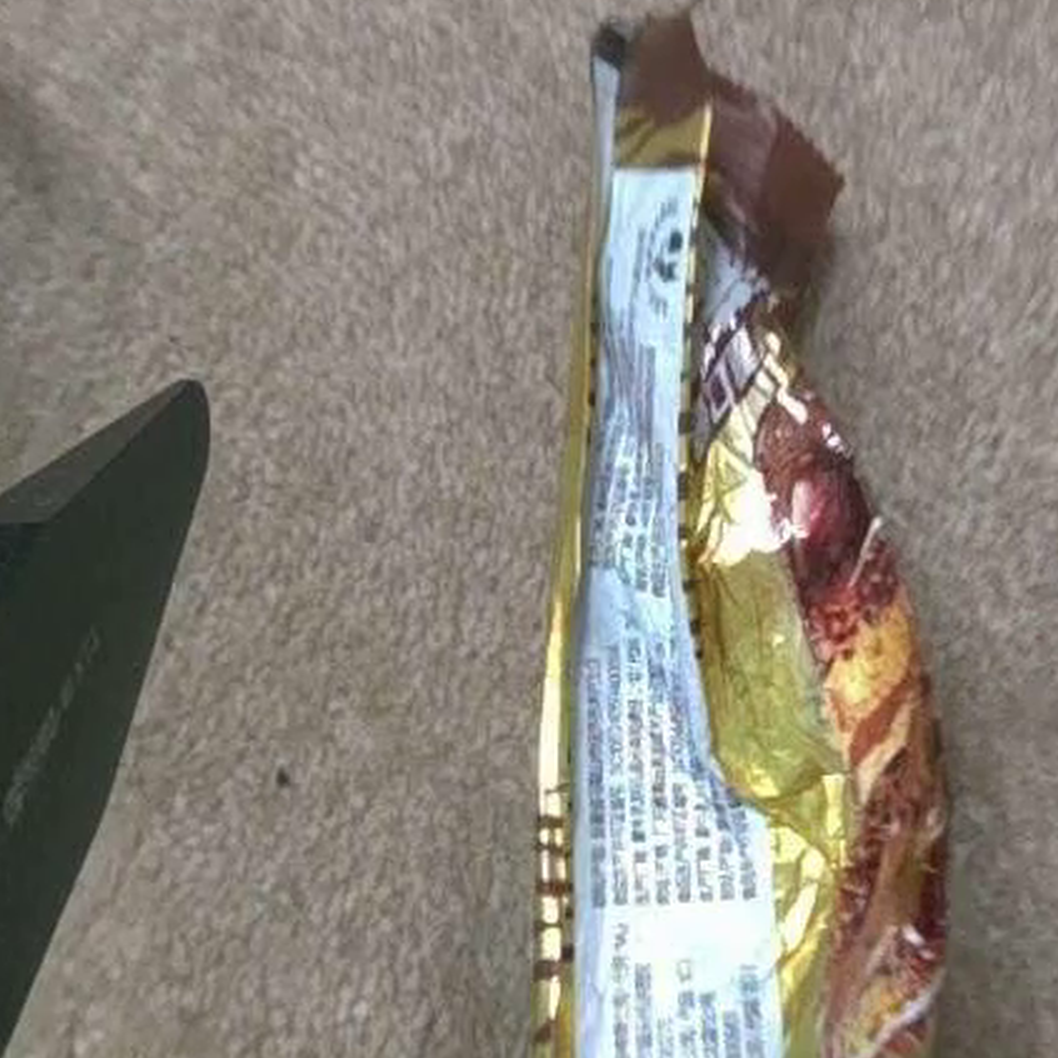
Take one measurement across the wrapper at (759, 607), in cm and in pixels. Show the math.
True span ≈ 6.2 cm
Endpoints: (548, 603), (911, 610)
Span in the image = √((911 - 548)² + (610 - 603)²) = 363 px
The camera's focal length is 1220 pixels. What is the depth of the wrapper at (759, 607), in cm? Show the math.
Depth = focal length · true span / span in the image = 1220 · 6.2 / 363 = 20.8 cm
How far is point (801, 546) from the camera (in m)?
0.192
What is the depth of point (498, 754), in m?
0.220
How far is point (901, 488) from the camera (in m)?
0.216
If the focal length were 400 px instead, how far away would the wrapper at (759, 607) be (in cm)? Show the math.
Depth = focal length · true span / span in the image = 400 · 6.2 / 363 = 6.8 cm
